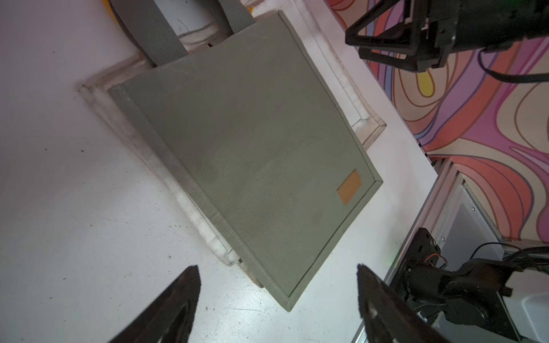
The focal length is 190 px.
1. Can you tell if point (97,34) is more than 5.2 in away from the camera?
Yes
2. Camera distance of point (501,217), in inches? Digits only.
20
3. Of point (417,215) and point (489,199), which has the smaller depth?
point (417,215)
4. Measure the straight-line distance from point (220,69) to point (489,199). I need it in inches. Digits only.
27
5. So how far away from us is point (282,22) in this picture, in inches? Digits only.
11
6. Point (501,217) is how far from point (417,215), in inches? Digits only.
12
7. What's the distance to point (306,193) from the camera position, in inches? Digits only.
11
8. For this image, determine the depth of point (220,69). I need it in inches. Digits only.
9
